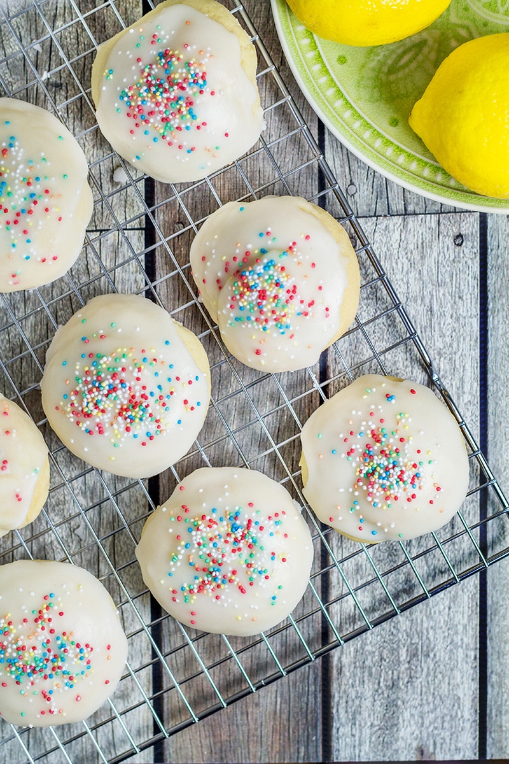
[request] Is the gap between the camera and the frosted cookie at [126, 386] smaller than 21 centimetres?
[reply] no
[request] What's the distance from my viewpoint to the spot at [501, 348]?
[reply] About 38.7 centimetres.
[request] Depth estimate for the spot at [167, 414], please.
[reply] Around 35.5 centimetres.
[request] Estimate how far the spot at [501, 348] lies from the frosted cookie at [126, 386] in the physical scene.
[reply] My estimate is 14.1 centimetres.
